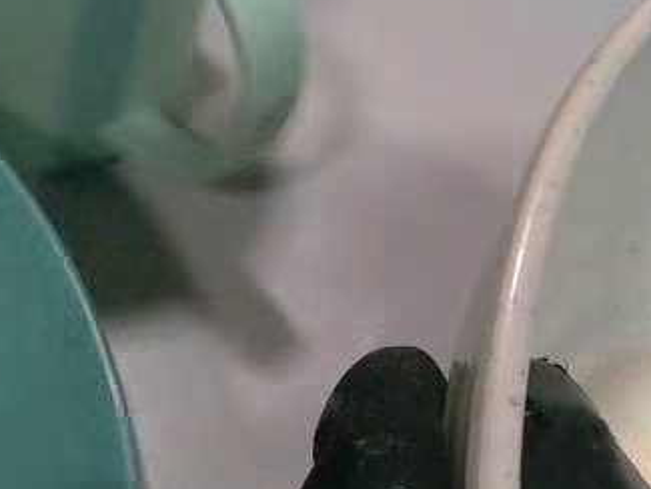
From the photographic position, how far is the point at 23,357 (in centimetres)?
12.0

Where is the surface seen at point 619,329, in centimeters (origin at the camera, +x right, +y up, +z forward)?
(5.2, -1.5, 14.0)

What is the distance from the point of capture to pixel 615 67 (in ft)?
0.28

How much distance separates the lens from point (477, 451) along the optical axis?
0.07m

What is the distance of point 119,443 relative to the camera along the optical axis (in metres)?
0.11

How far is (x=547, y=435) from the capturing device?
66 millimetres

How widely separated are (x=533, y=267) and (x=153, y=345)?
0.09 metres

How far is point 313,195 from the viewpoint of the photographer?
174mm

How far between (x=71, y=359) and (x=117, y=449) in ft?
0.05

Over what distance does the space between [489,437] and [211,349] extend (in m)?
0.09

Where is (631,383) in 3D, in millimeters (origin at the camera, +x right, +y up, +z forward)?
(55, -25, 141)

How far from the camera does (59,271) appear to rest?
4.85 inches

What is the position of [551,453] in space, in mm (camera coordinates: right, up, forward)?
(19, -17, 65)

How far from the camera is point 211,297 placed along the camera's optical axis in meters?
0.16

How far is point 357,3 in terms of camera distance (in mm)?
208
